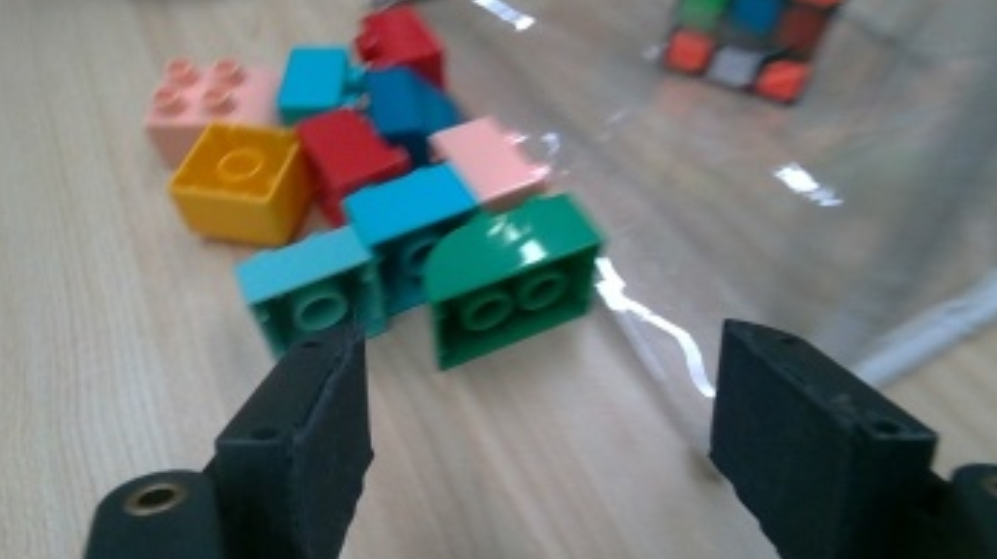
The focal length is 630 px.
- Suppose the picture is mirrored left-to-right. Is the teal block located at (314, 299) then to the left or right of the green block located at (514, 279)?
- Right.
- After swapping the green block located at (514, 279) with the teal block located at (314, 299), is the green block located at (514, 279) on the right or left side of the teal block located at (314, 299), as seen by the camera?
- Left.
